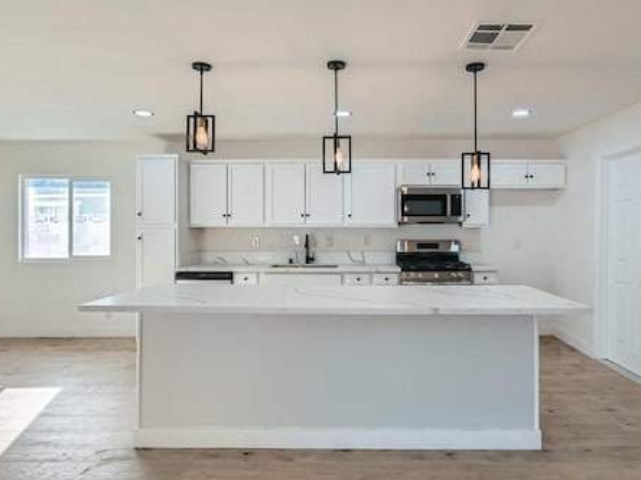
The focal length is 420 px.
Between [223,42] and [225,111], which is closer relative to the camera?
[223,42]

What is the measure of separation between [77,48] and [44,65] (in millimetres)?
474

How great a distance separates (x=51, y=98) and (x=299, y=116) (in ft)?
6.70

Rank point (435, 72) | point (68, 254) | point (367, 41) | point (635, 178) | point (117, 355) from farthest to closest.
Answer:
point (68, 254), point (117, 355), point (635, 178), point (435, 72), point (367, 41)

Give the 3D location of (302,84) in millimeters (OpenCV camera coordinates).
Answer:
(-123, -1146, 3088)

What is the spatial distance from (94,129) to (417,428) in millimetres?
4346

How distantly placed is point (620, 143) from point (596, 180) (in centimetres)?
48

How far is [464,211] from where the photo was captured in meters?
4.80

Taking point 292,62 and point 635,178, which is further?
point 635,178

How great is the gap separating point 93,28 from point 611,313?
188 inches

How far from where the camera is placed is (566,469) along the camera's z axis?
2278mm

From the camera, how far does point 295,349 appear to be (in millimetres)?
2646

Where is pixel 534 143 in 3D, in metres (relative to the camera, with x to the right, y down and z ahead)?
(2.62, -1.18, 4.92)

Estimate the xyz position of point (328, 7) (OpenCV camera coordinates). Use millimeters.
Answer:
(43, -1119, 2004)

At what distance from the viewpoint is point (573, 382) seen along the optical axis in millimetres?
3495

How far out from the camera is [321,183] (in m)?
4.87

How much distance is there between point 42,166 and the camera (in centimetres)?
546

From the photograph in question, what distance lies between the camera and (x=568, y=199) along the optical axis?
4.64 meters

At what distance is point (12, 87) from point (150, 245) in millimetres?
1992

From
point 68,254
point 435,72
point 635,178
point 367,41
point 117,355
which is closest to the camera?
point 367,41

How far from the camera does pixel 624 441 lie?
8.28 ft

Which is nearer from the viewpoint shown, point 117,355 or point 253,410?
point 253,410

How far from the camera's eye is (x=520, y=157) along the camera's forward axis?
4.91 meters
